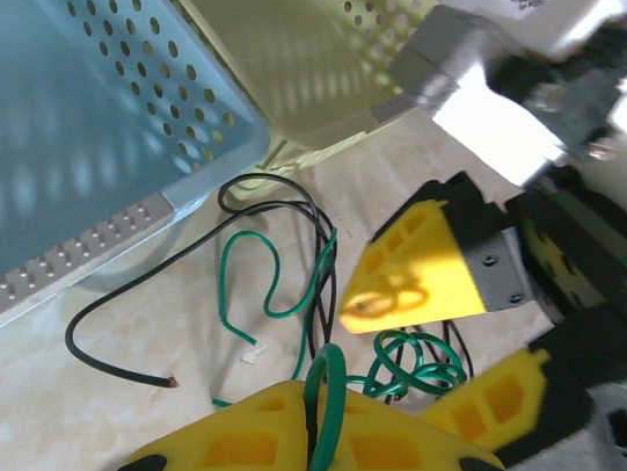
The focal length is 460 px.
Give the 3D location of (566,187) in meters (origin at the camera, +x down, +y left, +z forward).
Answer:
(-0.016, -0.082, 0.148)

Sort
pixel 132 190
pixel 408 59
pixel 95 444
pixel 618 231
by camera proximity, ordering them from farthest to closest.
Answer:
pixel 132 190 > pixel 95 444 > pixel 618 231 > pixel 408 59

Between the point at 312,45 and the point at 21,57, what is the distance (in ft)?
0.70

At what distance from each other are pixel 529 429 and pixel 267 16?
0.35 metres

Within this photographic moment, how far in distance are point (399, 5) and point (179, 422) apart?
0.34m

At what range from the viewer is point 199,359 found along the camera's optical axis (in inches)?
9.42

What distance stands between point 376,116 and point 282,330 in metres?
0.13

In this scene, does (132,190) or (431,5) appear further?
(431,5)

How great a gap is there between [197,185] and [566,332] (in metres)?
0.14

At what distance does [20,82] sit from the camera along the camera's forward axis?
9.74 inches

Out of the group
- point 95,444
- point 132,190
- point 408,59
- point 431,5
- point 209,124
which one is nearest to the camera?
point 408,59

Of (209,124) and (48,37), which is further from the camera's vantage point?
(48,37)

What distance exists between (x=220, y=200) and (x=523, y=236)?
0.18m

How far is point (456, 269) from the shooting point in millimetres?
176

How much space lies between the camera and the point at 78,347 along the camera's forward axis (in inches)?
8.42

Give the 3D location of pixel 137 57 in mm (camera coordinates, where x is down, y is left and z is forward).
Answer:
(-96, 95, 244)

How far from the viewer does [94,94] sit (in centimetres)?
26.6

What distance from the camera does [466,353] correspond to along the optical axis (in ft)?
1.07

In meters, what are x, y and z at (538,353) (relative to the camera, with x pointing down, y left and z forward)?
(0.028, -0.054, 0.110)

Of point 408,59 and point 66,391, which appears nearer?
point 408,59

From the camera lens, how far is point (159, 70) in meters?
0.24

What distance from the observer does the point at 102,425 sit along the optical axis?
0.676 feet

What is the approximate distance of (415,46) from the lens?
0.351ft
